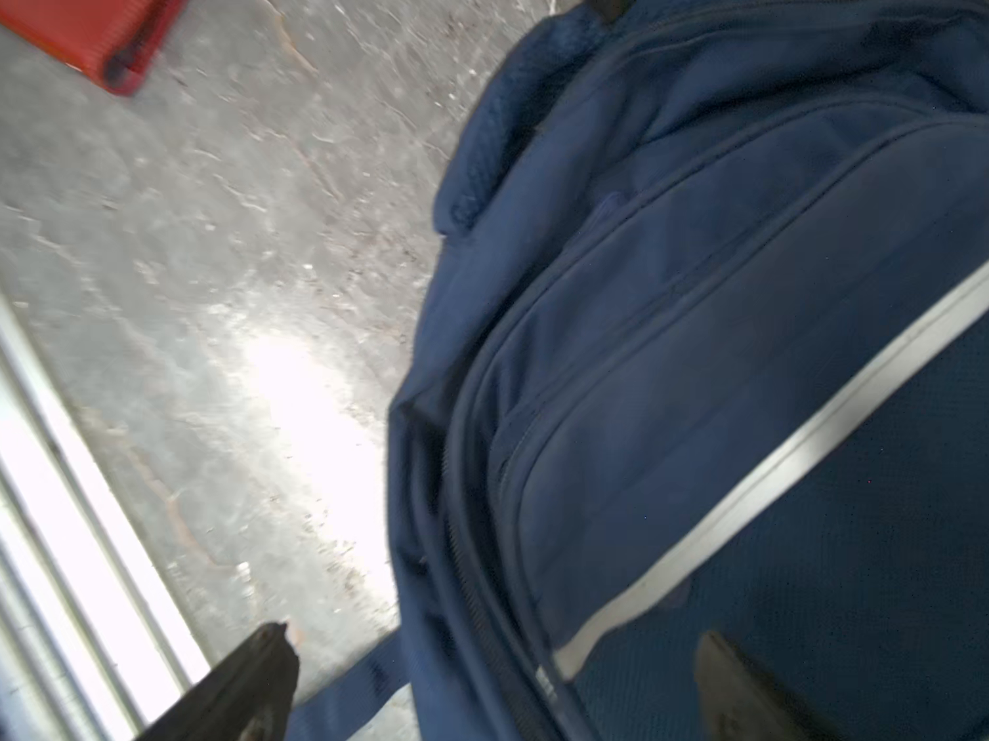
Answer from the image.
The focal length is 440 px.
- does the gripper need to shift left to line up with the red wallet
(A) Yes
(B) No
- A
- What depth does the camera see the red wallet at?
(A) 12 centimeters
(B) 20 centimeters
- B
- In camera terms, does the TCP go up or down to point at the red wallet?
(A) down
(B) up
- B
